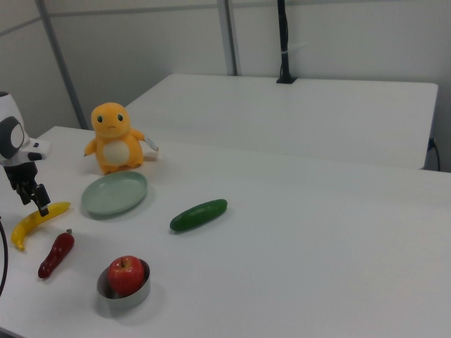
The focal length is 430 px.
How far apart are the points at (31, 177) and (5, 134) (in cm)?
19.3
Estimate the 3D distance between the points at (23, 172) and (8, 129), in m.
0.17
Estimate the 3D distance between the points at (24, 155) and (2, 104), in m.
0.14
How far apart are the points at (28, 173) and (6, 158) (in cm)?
13.8
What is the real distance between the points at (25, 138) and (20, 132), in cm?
6.8
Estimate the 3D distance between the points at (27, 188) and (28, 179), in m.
0.04
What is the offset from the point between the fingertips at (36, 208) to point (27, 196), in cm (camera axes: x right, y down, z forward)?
-3.3, -3.3, 1.5
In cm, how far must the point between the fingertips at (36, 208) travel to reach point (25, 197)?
4.9
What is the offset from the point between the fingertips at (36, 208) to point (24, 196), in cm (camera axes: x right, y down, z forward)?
-3.7, -3.5, 0.7
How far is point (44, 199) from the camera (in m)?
1.16
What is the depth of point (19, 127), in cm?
101.3
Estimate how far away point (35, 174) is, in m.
1.14
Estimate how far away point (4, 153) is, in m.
0.96
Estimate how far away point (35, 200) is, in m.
1.14
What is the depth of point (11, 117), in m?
1.01
